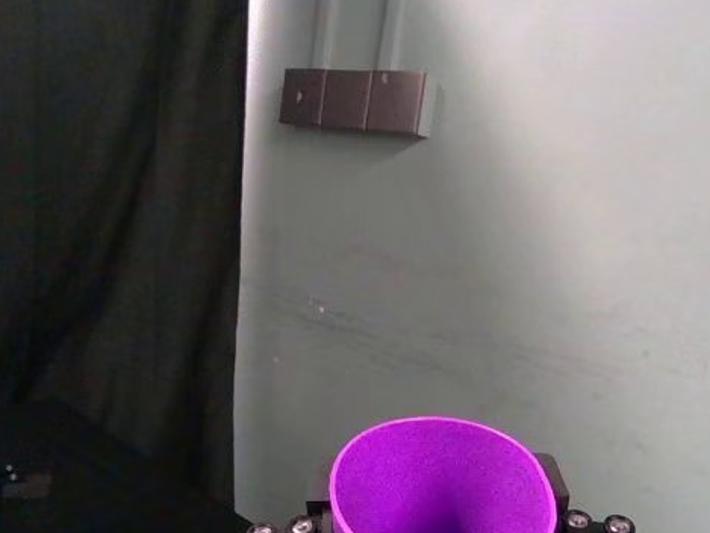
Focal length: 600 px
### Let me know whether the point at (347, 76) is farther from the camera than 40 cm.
yes

